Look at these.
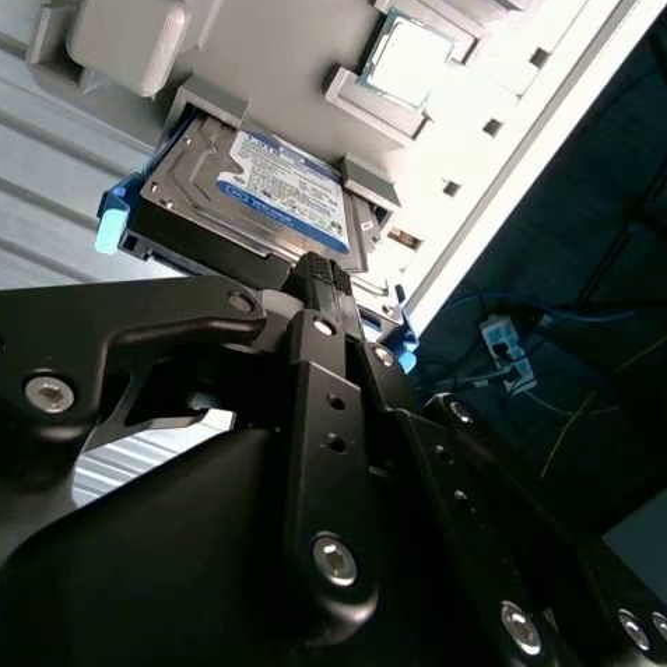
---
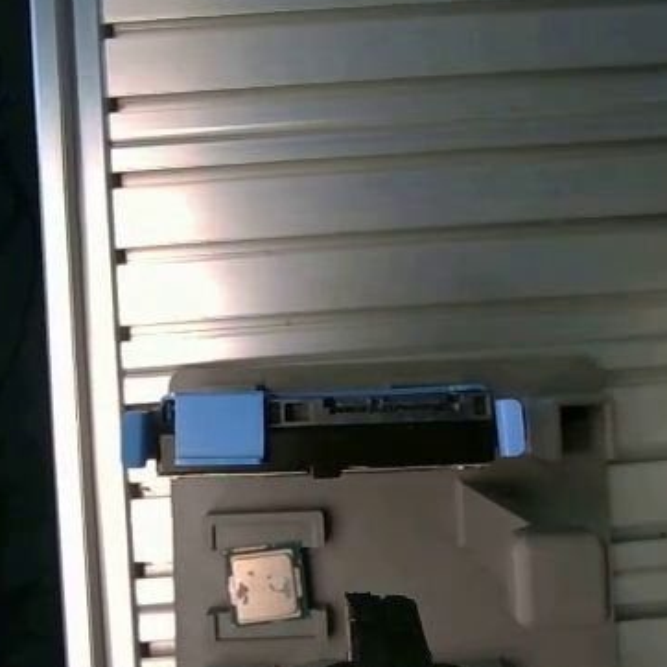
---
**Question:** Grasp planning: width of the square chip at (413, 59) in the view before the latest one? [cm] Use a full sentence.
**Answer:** To grasp the square chip at (413, 59) in the view before the latest one, the gripper must open about 3.7 cm.

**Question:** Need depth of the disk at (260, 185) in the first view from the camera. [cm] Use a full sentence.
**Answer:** From the lens, the disk at (260, 185) in the first view is about 22.9 cm away.

